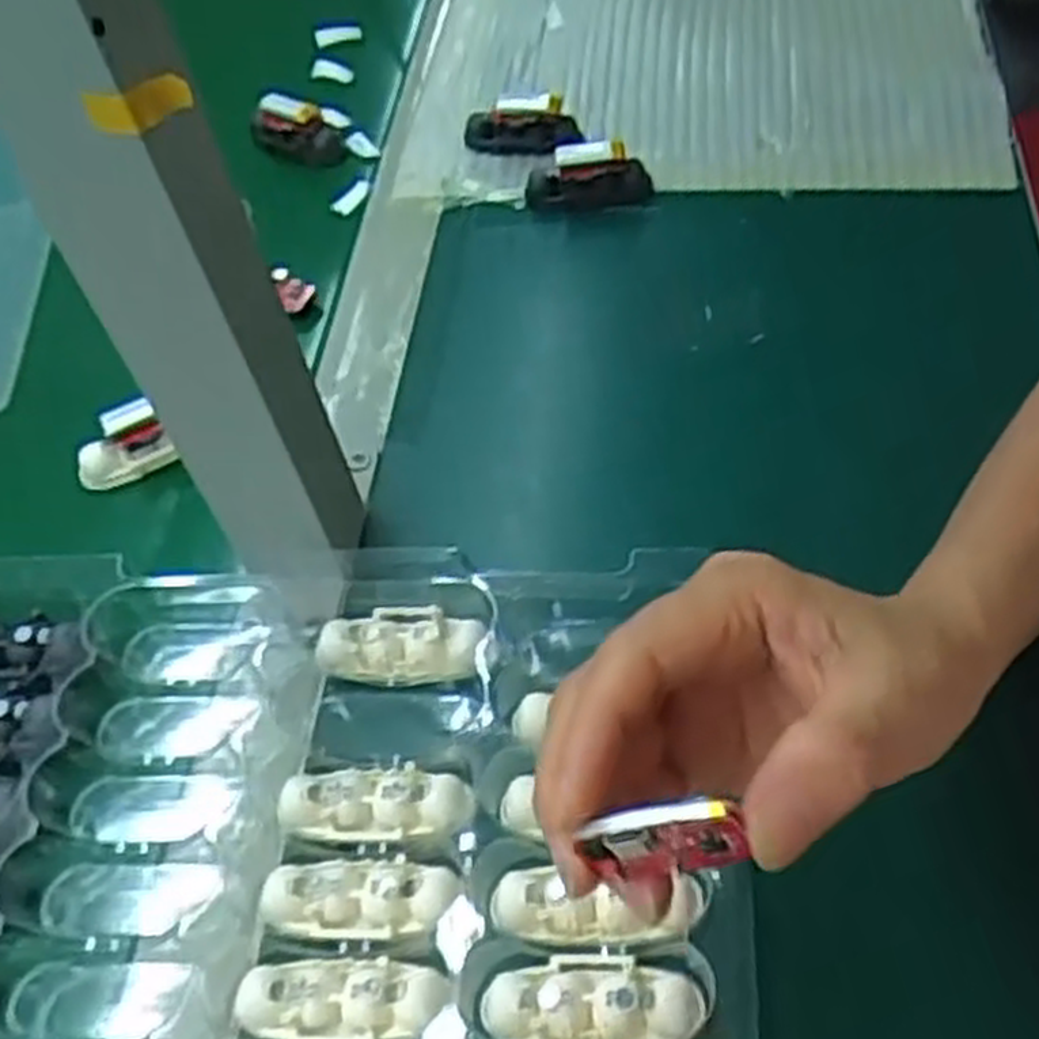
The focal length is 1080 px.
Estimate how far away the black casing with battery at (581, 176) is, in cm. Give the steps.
Edge pixels: (525, 189), (652, 181)
Physical span ~ 6.5 cm
Apparent span = sqrt((652 - 525)**2 + (189 - 181)**2) = 127 px
Distance from the camera = focal length * physical span / apparent span = 1080 * 6.5 / 127 = 55.3 cm
